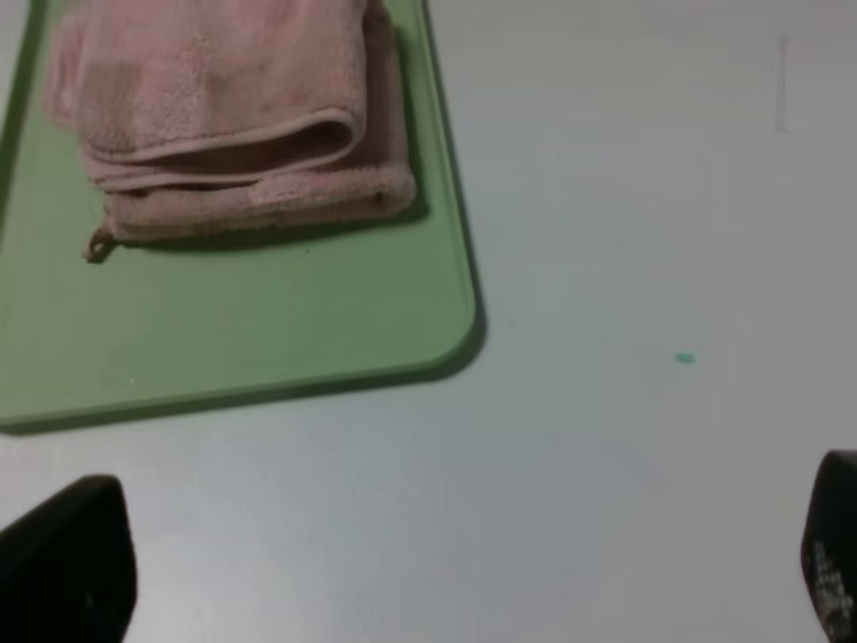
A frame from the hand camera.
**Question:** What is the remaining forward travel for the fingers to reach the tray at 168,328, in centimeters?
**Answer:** Around 29.0 centimeters.

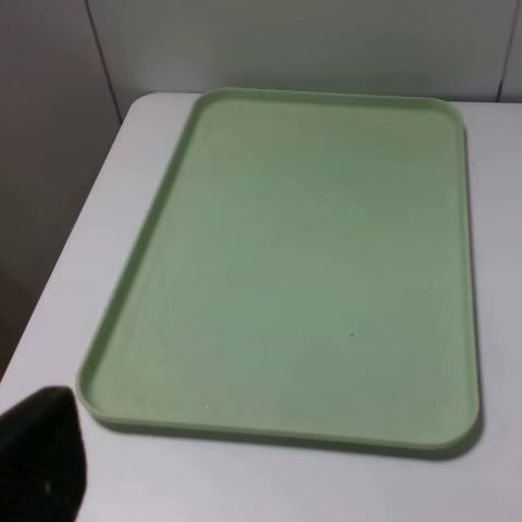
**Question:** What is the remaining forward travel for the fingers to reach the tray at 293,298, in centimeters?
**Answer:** Around 35.1 centimeters.

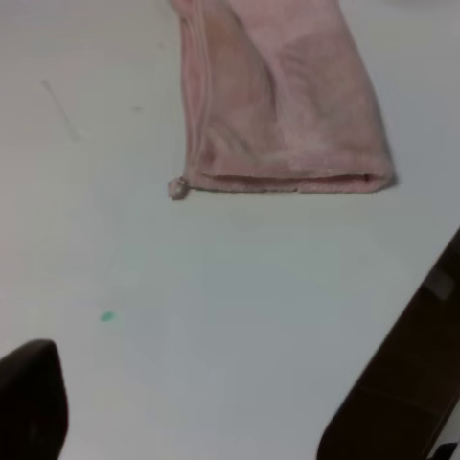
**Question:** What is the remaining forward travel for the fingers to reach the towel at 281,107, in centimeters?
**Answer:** Around 40.8 centimeters.

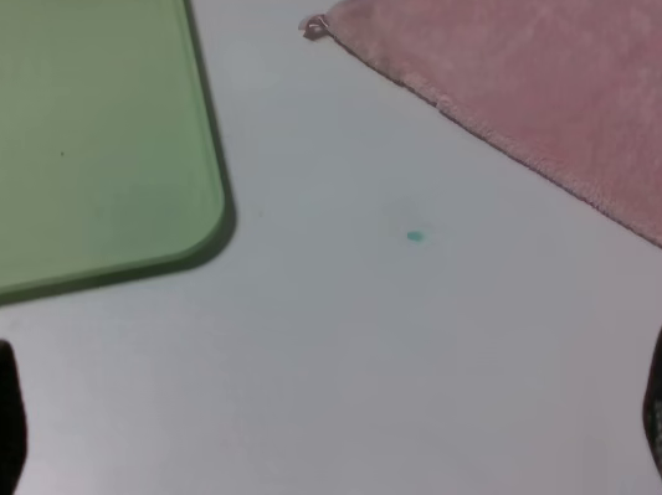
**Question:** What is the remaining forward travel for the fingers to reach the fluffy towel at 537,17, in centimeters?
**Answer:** Around 40.8 centimeters.

